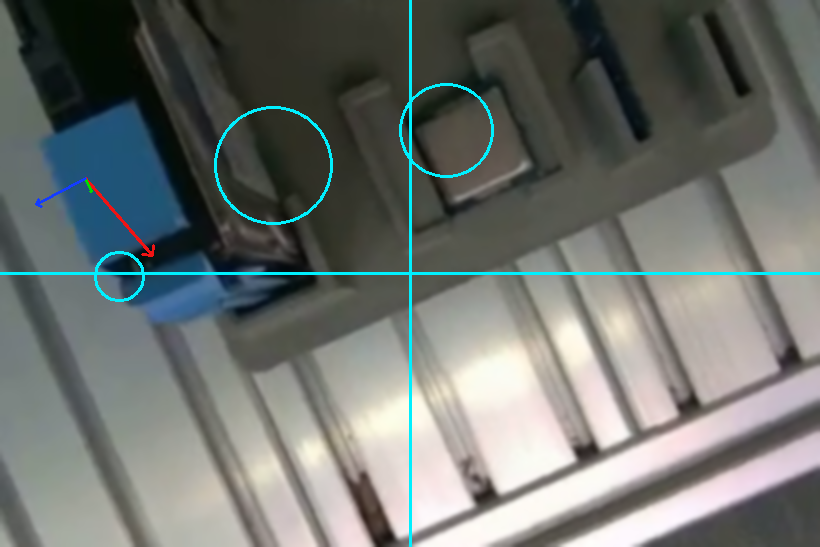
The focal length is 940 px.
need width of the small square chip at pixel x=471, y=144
0.032 m.
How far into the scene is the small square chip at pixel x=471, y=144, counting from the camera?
0.317 m.
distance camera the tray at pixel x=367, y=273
0.327 m.
